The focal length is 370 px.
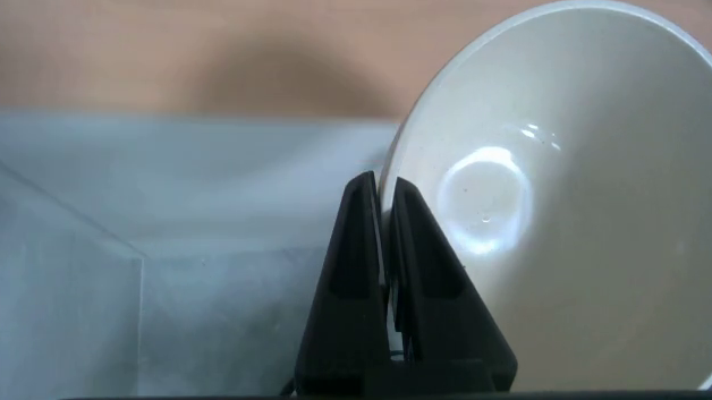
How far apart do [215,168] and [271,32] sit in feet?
0.46

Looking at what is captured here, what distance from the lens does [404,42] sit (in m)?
0.27

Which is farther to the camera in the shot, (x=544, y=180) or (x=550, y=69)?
(x=544, y=180)

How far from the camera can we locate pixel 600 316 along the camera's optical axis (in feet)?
0.52

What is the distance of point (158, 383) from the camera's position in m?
0.81

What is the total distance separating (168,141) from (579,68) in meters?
0.25

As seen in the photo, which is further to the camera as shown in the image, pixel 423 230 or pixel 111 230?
pixel 111 230

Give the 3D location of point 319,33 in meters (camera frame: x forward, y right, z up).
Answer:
(0.245, -0.024, 0.110)

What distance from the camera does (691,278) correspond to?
0.14m

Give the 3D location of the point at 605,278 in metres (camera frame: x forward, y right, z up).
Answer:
(0.163, 0.112, -0.035)

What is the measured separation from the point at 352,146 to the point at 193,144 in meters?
0.13

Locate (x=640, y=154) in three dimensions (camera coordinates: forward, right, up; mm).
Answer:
(156, 121, 19)

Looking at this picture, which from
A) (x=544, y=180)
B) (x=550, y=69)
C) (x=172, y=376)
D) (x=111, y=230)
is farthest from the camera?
(x=172, y=376)

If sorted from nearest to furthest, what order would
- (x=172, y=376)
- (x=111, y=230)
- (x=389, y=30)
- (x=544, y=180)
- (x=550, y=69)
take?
(x=550, y=69)
(x=544, y=180)
(x=389, y=30)
(x=111, y=230)
(x=172, y=376)

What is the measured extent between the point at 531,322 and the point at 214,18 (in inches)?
9.47

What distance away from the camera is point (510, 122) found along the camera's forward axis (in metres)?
0.16

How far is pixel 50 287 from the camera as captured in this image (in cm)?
45.1

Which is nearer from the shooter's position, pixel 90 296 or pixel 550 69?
pixel 550 69

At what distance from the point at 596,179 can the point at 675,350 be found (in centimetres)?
7.4

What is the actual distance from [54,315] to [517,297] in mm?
554

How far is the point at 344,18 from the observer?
25.7 cm

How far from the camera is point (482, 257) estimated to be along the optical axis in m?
0.17

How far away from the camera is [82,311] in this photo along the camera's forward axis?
542mm
